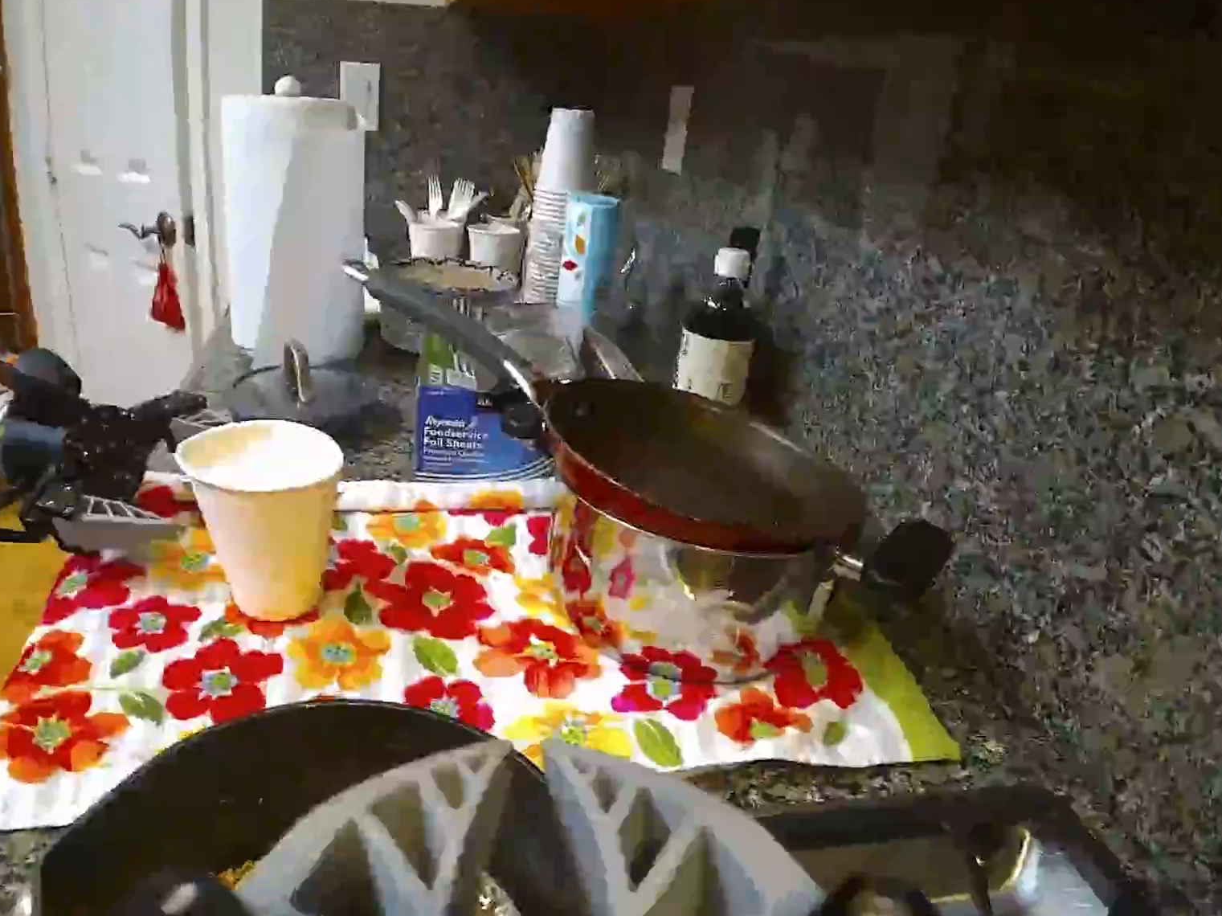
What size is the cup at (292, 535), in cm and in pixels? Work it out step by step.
Real size ≈ 12.0 cm
Opposite edges: (245, 421), (318, 599)
Size in the image = √((318 - 245)² + (599 - 421)²) = 192 px
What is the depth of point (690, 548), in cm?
41.9
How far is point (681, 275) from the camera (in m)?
1.013
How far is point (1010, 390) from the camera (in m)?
0.488
